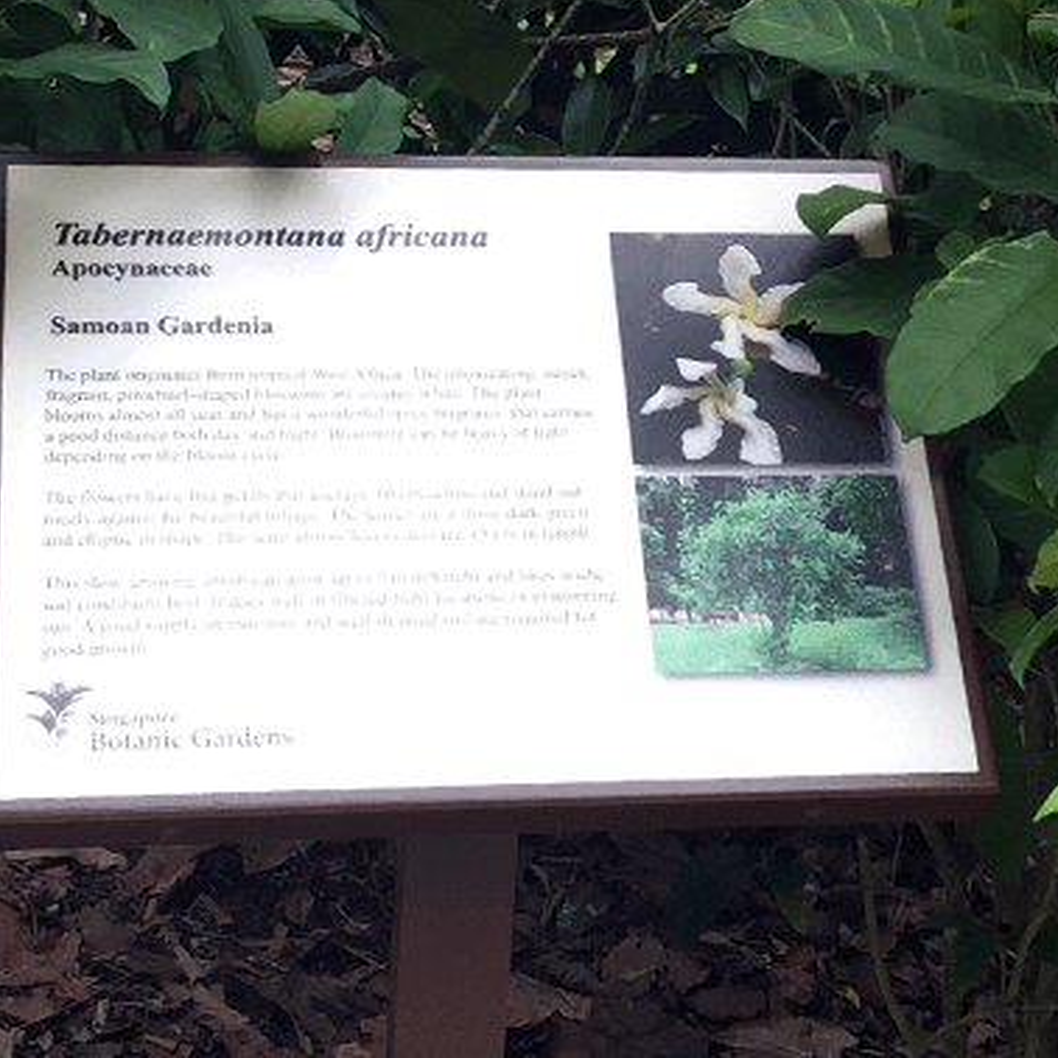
[request] Please verify whether the lens is less than 55 centimetres from the photo of white flower at (740,354).
[reply] no
[request] How much distance lies between the wooden sign frame at (485,474) and the photo of white flower at (740,354), point to point? Use centimeters.
[reply] 13.5 centimetres
[request] Report the depth value at the photo of green shrub at (779,575). Use centimeters.
[reply] 105.9 centimetres
[request] Measure the photo of green shrub at (779,575) to the green leaf at (880,43), straight line. Use centimeters.
[reply] 23.5 centimetres
[request] From this vantage point, how far off is the wooden sign frame? Use centimeters.
[reply] 105.3 centimetres
